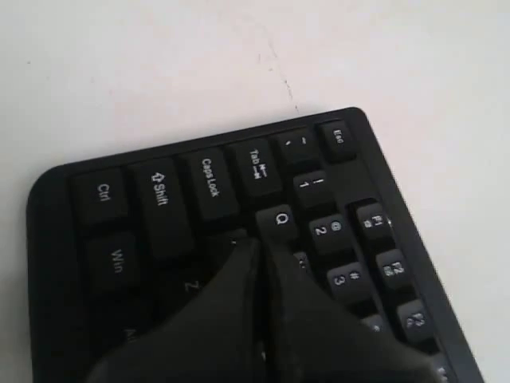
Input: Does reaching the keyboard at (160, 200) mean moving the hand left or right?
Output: left
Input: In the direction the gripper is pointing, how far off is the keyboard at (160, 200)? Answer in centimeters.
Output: 2.9
